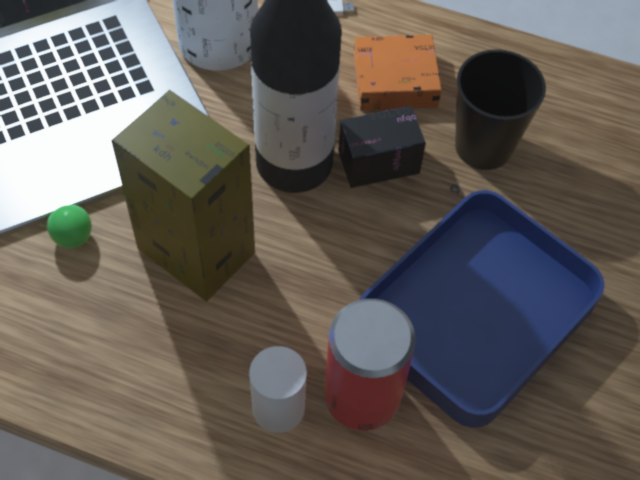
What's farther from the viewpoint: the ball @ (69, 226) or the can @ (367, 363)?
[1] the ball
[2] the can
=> 1
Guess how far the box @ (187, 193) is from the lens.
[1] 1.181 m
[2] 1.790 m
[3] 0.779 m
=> 3
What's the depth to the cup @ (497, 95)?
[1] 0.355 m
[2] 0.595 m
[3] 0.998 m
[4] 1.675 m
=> 3
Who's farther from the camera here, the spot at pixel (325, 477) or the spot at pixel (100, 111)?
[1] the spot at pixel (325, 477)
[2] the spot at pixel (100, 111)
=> 2
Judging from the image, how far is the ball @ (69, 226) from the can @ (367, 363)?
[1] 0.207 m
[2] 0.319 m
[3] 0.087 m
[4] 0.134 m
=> 2
